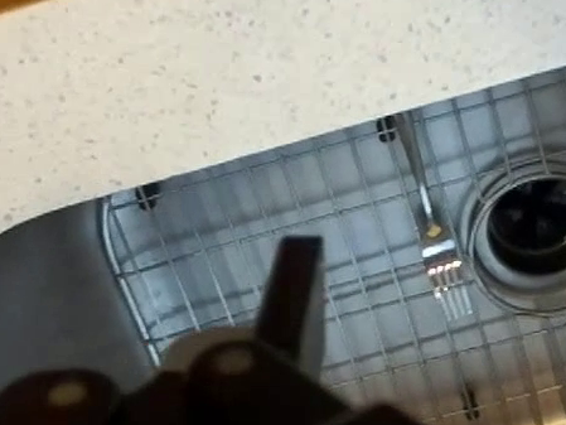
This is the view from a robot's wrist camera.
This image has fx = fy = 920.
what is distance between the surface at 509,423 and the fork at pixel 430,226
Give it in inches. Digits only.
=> 7.6
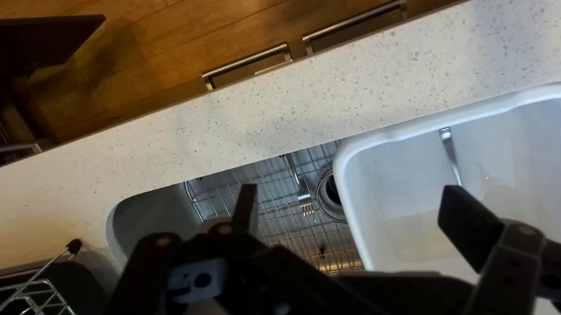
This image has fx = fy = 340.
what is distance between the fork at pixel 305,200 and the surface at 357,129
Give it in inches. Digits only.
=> 14.0
